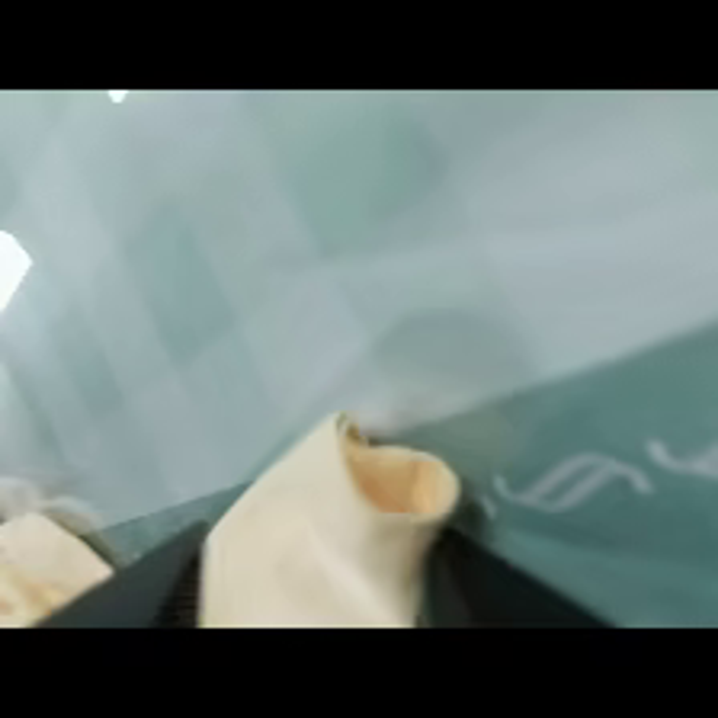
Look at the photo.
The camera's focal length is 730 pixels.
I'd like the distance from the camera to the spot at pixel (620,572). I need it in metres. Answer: 0.133
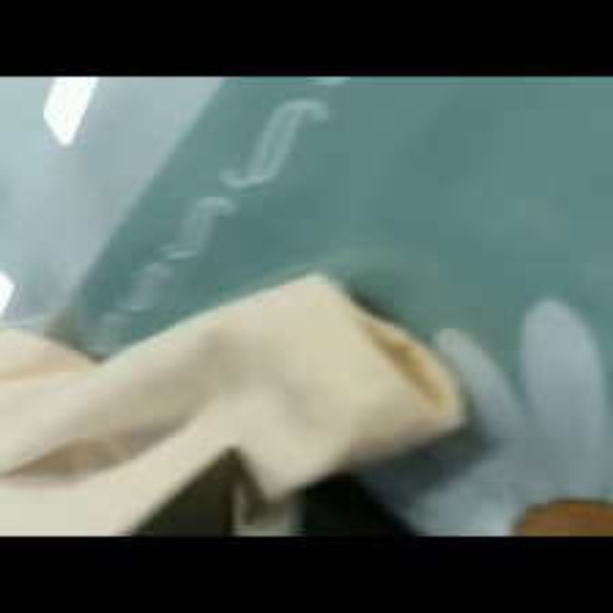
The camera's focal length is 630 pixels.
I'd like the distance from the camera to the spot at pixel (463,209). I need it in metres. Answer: 0.115
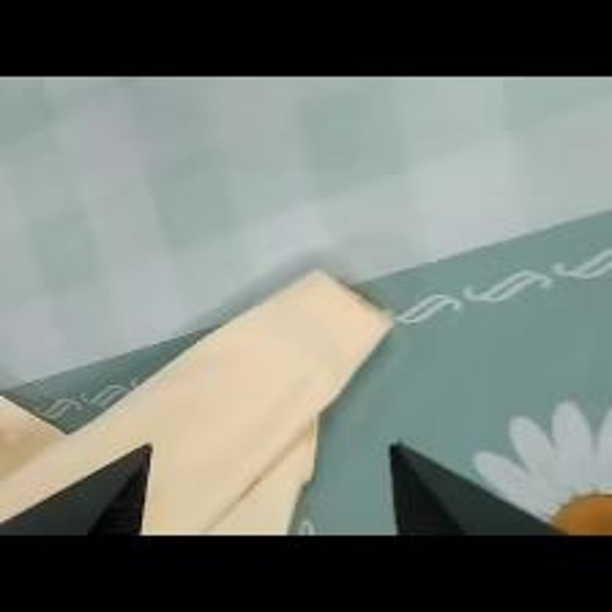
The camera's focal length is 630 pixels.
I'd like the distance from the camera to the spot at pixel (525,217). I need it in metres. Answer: 0.251
